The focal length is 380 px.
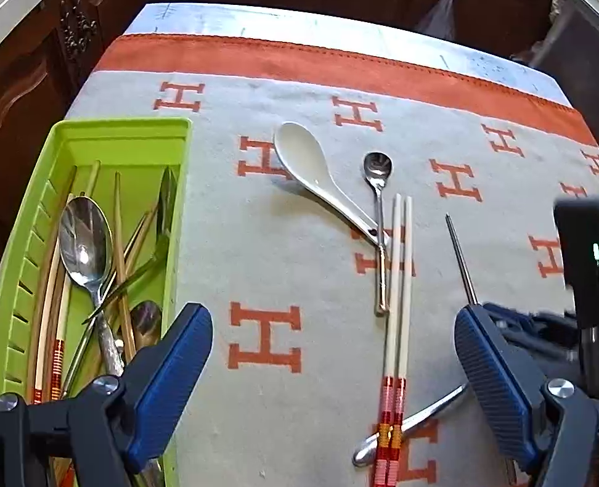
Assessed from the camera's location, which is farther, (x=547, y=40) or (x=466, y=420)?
(x=547, y=40)

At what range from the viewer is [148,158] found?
0.933 ft

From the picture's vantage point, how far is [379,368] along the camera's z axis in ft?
0.785

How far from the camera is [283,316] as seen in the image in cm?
25.0

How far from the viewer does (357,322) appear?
0.254m

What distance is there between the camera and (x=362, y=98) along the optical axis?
1.217 feet

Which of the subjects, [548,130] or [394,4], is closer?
[548,130]

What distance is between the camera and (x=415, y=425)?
0.219m

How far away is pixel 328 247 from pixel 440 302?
3.73 inches

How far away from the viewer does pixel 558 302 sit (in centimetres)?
28.0

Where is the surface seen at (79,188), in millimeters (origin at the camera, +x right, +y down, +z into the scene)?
(-180, -41, 269)

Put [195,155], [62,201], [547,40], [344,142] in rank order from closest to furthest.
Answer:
[62,201] < [195,155] < [344,142] < [547,40]

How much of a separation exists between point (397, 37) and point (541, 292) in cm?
38.5

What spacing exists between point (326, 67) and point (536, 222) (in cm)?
28.0

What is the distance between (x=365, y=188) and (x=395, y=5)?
0.785 meters

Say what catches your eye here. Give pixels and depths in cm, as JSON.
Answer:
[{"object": "green plastic tray", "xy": [23, 286], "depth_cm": 20.5}]

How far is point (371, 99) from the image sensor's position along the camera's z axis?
0.372 m

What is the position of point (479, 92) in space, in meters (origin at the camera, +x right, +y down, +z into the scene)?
(0.229, -0.191, 0.417)
